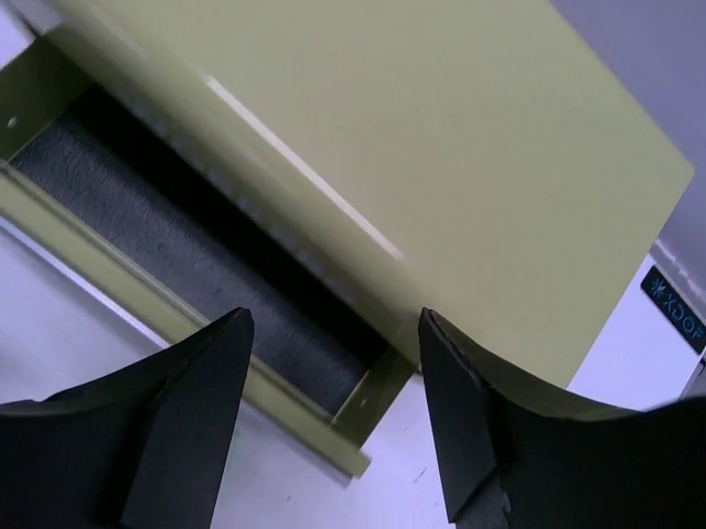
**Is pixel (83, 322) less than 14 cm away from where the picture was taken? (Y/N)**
N.

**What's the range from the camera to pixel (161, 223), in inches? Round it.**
9 in.

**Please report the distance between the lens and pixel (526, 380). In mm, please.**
86 mm.

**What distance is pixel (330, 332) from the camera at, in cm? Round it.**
26 cm.

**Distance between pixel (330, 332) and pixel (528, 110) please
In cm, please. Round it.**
16 cm.

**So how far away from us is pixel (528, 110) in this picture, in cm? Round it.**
17 cm.

